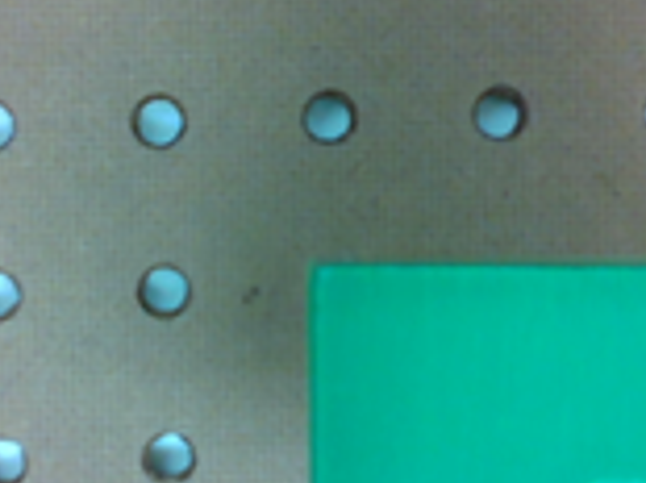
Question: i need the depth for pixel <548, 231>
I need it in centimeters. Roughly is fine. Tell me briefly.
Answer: Looking through the camera, pixel <548, 231> is about 19 centimeters away.

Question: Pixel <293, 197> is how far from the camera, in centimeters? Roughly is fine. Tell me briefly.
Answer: Pixel <293, 197> has a depth from the camera of 19 centimeters.

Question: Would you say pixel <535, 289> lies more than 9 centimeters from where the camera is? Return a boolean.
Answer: true

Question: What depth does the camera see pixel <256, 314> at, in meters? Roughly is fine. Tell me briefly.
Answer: From the viewpoint of this photo, pixel <256, 314> is 0.19 meters away.

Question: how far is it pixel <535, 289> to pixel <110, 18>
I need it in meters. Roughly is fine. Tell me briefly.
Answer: The straight-line distance between pixel <535, 289> and pixel <110, 18> is 0.10 meters.

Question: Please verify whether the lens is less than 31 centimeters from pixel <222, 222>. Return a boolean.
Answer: true

